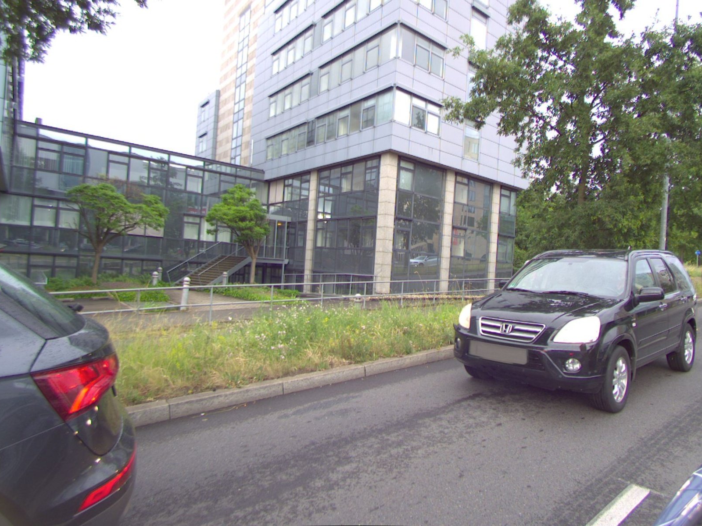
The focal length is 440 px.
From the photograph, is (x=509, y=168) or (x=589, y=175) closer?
(x=589, y=175)

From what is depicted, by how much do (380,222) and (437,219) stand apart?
4.39 m

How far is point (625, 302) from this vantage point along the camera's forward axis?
468 centimetres

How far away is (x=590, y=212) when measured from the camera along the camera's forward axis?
39.6ft

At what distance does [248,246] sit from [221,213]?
3252 millimetres

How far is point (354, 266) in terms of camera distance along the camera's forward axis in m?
26.3

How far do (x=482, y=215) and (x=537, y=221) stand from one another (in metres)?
16.9

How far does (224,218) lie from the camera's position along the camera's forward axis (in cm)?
2496

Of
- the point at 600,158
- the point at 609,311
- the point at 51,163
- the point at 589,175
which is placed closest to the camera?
the point at 609,311

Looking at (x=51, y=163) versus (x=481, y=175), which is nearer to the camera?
(x=481, y=175)

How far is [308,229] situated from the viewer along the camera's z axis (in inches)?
1193

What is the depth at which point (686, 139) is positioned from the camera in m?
11.4

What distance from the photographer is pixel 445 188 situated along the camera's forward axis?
27.0 m

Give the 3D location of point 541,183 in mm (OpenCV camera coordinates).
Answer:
(6573, -2653, 14895)

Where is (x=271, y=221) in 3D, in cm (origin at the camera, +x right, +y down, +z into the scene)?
(-612, -313, 3372)

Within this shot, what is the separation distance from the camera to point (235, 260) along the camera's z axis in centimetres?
2988

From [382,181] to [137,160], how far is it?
17402 millimetres

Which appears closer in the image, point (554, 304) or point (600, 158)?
point (554, 304)

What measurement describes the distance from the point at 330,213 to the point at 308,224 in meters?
2.37

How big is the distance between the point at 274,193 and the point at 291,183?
8.69 ft

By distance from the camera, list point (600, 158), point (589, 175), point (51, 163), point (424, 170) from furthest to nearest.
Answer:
point (51, 163)
point (424, 170)
point (589, 175)
point (600, 158)

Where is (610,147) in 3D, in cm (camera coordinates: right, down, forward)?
(701, -302, 1162)

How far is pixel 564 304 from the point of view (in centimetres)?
452
